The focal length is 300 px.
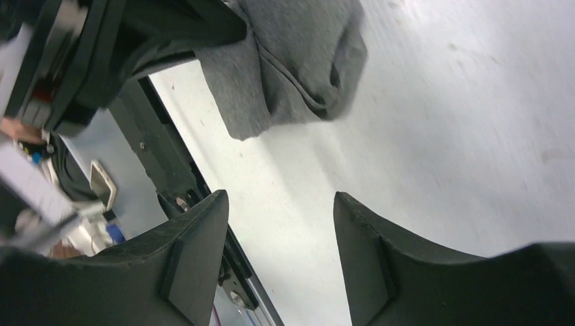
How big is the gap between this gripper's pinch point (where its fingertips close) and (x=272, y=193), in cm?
13.3

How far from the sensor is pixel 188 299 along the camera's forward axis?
87mm

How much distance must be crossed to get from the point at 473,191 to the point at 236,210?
0.24 meters

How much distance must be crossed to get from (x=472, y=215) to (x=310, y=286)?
0.20 m

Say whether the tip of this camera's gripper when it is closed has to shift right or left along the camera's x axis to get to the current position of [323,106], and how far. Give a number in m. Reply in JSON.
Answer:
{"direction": "right", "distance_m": 0.028}

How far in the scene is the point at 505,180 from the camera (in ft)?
0.48

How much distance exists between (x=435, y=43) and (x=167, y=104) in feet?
0.92

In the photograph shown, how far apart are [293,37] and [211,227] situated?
0.438 ft

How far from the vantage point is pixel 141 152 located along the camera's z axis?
44.3 centimetres

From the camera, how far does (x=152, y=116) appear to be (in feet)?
1.22

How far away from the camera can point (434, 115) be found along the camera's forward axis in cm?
15.6

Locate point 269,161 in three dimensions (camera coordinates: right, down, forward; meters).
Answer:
(-0.014, -0.001, 0.262)

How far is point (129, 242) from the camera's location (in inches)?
3.36

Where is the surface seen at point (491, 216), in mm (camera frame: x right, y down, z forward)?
(113, 29, 160)

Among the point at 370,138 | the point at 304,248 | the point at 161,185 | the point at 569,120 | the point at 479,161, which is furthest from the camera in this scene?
the point at 161,185

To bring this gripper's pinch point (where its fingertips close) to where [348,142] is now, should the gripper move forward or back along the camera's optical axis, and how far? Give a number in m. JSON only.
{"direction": "forward", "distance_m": 0.050}

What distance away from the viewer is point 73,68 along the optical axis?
0.11 metres

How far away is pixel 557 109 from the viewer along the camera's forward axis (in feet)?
0.40

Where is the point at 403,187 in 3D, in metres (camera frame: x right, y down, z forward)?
(0.075, 0.016, 0.188)

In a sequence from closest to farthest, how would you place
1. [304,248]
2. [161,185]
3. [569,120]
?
1. [569,120]
2. [304,248]
3. [161,185]

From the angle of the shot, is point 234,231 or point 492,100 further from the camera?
point 234,231

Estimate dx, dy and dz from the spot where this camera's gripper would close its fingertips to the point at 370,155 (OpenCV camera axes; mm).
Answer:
(59, -23, 43)

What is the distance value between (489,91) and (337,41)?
84 mm

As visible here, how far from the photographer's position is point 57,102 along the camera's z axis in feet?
0.39

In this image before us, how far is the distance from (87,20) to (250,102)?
10.7 cm

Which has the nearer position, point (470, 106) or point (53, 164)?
point (470, 106)

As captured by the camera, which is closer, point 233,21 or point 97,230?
point 233,21
